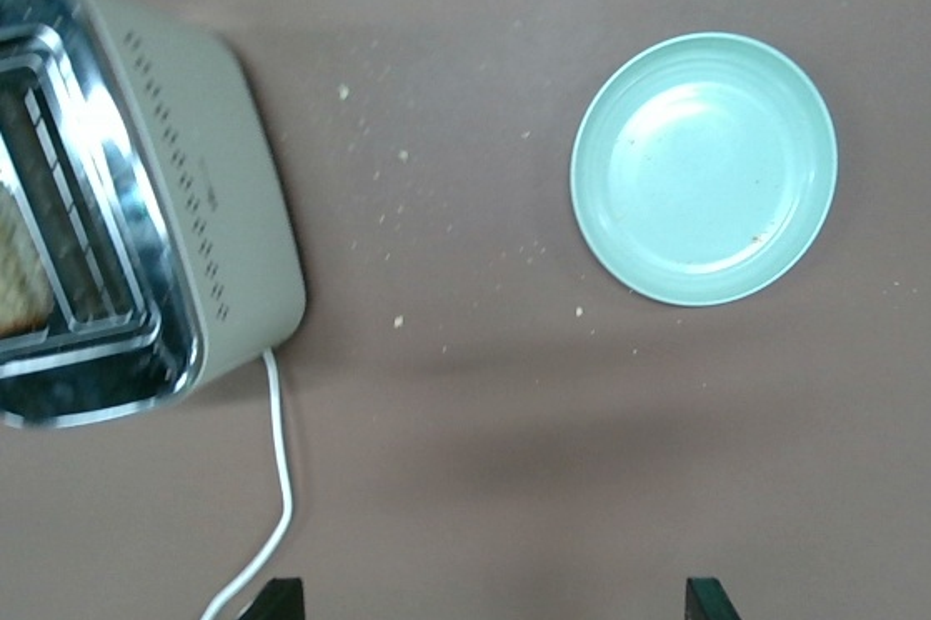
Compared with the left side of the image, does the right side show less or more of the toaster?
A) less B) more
A
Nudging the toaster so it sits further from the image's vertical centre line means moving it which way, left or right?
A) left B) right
A
